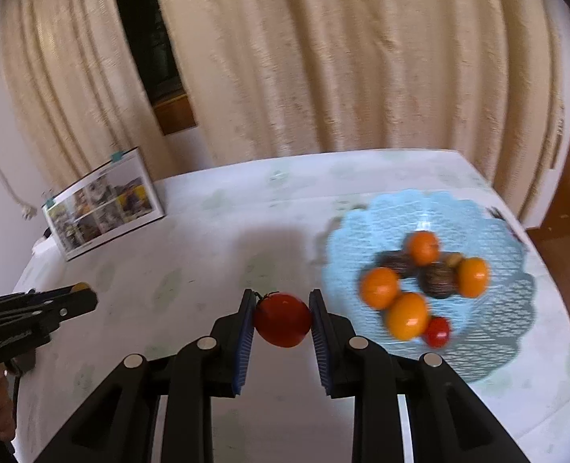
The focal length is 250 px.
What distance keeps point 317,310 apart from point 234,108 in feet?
2.082

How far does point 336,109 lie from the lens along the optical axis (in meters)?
0.517

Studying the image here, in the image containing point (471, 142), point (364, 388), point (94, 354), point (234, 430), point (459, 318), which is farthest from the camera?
point (471, 142)

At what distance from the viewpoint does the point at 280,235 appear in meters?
0.322

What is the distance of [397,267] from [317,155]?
0.907 ft

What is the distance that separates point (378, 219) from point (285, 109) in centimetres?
40.4

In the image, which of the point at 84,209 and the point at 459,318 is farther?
the point at 84,209

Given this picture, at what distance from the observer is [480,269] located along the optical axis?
17.9 centimetres

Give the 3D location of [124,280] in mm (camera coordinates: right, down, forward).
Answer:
(-247, 75, 315)

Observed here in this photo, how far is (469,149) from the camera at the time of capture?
22.66 inches

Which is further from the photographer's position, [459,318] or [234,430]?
[459,318]

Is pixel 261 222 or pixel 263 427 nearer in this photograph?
pixel 263 427

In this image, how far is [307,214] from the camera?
34.3 cm

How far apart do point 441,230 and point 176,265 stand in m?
0.346

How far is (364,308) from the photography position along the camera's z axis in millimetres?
204

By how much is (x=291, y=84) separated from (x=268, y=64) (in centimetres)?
14.7

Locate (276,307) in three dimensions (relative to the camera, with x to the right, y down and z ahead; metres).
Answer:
(-0.004, 0.035, 0.109)

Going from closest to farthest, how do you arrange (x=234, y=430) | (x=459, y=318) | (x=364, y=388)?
1. (x=364, y=388)
2. (x=234, y=430)
3. (x=459, y=318)

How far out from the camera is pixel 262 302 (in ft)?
0.370

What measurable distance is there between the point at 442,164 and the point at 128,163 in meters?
0.573

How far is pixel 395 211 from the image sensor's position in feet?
0.851

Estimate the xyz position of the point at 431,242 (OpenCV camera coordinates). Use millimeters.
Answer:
(152, 11, 222)

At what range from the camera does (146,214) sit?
16.08 inches
